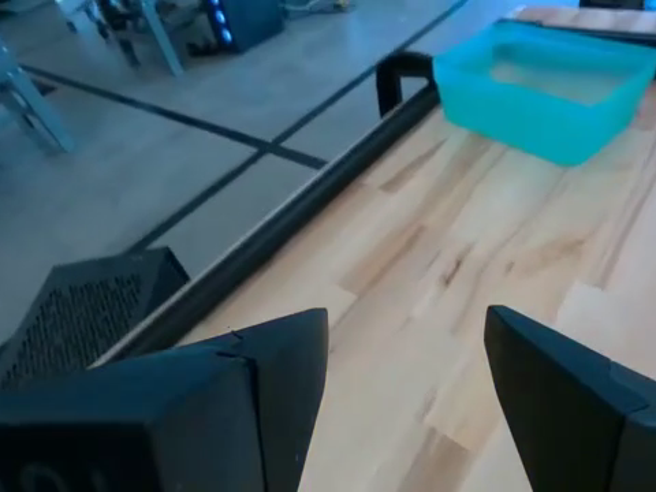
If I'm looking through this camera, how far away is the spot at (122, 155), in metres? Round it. 2.60 metres
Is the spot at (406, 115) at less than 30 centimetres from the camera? no
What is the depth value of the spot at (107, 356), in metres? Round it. 0.35 metres
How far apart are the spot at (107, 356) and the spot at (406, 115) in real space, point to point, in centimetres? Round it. 38 centimetres
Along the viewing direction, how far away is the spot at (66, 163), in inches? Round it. 106 inches
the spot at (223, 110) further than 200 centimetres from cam yes
